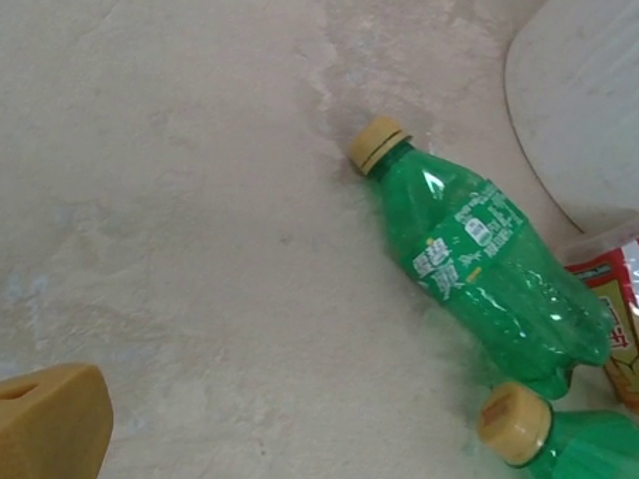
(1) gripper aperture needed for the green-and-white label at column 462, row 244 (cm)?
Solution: 2.8 cm
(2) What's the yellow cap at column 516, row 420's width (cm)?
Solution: 2.8 cm
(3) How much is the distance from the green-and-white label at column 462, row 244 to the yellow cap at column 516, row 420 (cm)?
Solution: 7.9 cm
